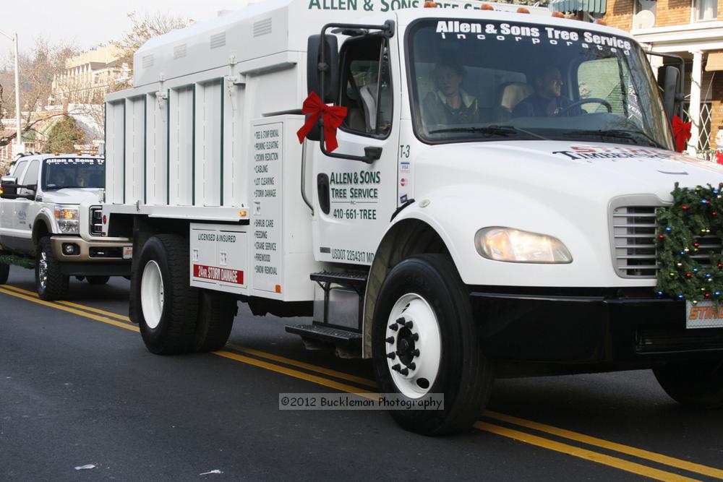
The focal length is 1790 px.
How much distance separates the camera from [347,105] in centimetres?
1240

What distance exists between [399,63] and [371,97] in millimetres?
644

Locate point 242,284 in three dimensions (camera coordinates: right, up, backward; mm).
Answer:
(-948, -346, -14299)

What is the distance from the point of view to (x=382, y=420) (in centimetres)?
1143

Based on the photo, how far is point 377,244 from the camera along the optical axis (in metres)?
11.8

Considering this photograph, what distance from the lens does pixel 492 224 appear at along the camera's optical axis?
9.62 meters

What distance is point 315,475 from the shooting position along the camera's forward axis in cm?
923

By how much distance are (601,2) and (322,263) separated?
3297cm

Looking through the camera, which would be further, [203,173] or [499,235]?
[203,173]

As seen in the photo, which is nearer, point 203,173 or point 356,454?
point 356,454

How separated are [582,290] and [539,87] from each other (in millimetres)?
2483

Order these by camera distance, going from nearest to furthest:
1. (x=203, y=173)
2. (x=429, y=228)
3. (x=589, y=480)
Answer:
(x=589, y=480) → (x=429, y=228) → (x=203, y=173)

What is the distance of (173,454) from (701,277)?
310cm

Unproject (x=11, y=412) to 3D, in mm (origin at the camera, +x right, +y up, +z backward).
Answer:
(-2380, -1166, -12217)

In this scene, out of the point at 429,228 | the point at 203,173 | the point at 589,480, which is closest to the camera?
the point at 589,480

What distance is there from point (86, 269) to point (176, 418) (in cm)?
1384

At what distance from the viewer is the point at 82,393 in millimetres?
13337

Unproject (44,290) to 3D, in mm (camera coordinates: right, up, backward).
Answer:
(-4539, -714, -25693)

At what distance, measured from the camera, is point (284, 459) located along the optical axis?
9836 mm

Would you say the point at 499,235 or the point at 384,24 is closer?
the point at 499,235

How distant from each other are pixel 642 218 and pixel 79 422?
13.6 feet

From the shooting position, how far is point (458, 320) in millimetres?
9829

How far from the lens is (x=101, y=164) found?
93.7 feet
